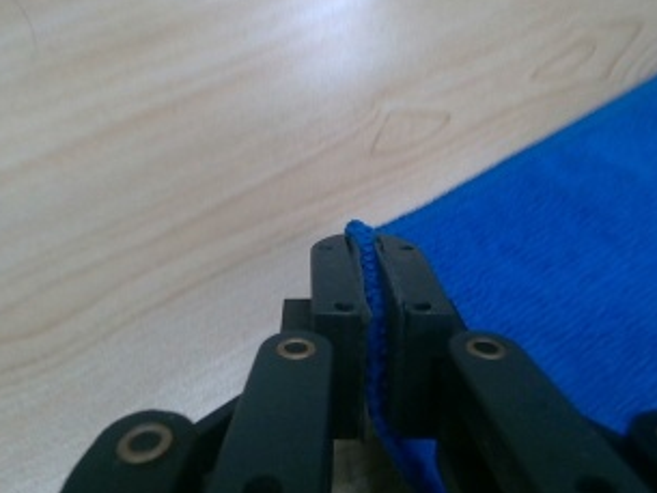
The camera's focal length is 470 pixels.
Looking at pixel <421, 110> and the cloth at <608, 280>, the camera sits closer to the cloth at <608, 280>.
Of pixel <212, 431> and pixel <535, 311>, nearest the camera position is pixel <212, 431>.
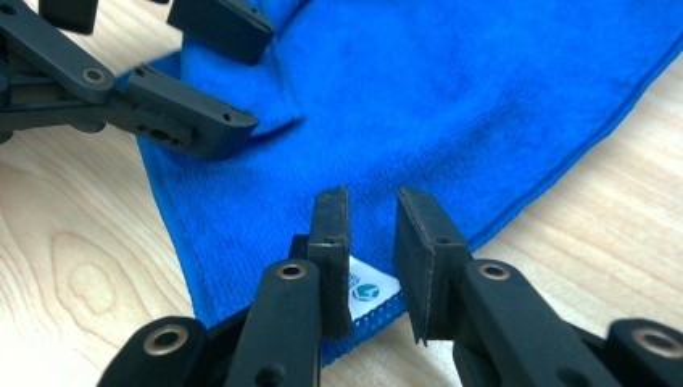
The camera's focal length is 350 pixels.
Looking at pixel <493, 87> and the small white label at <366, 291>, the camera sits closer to the small white label at <366, 291>.
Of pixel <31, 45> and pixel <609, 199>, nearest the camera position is pixel <31, 45>.
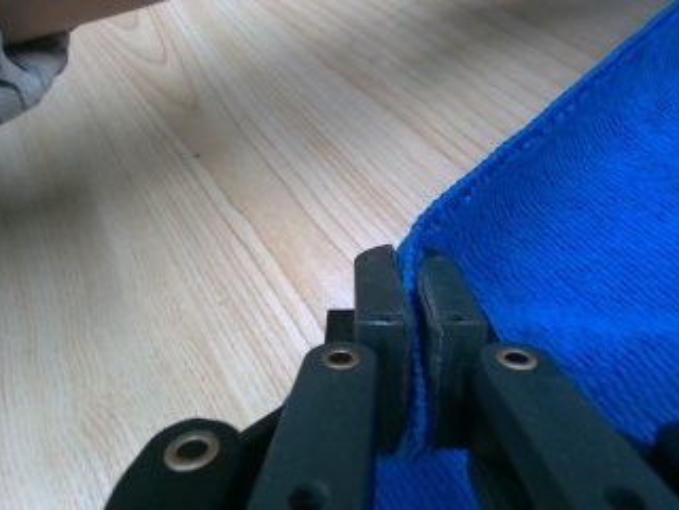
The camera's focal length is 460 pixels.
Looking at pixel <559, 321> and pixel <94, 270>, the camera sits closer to pixel <559, 321>.
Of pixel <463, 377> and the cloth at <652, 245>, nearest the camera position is pixel <463, 377>.
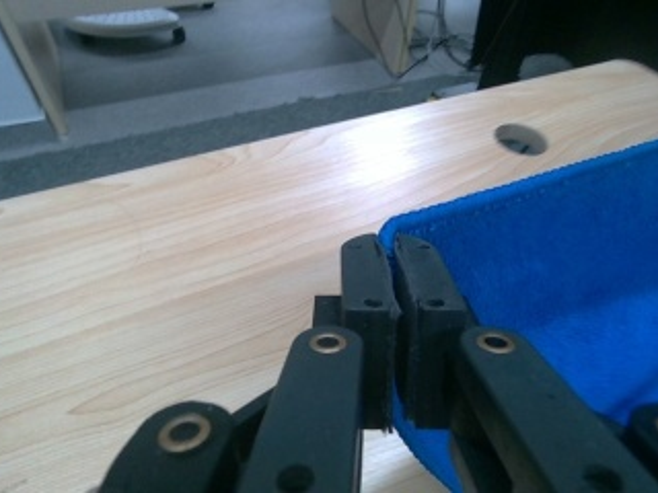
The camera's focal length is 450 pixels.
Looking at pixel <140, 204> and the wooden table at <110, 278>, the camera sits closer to the wooden table at <110, 278>.
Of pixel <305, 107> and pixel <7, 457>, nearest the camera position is pixel <7, 457>.
